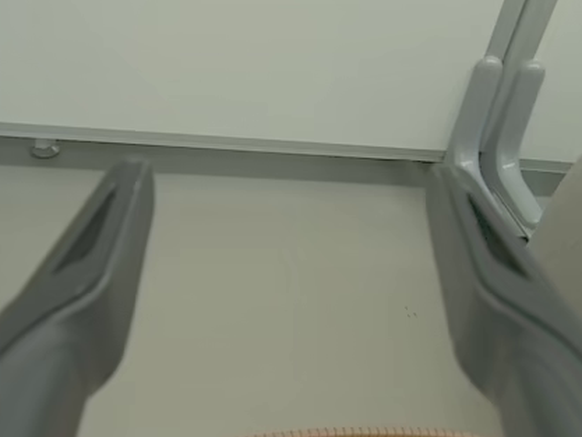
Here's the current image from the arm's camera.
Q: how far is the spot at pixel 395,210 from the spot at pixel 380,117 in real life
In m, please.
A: About 0.139 metres.
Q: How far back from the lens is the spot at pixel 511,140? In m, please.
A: About 0.983 metres.
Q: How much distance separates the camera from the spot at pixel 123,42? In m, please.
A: About 0.810 metres.
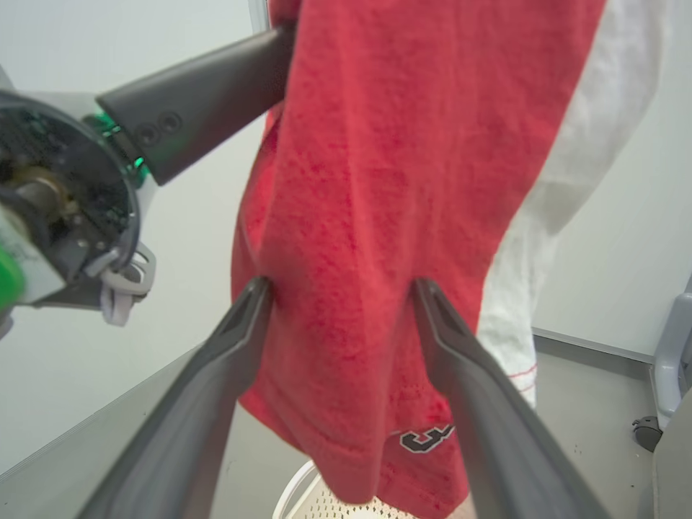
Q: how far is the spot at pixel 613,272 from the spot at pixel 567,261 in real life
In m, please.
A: About 0.083 metres.
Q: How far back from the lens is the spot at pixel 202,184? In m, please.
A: About 0.771 metres.
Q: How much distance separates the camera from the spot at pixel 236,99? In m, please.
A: About 0.097 metres.
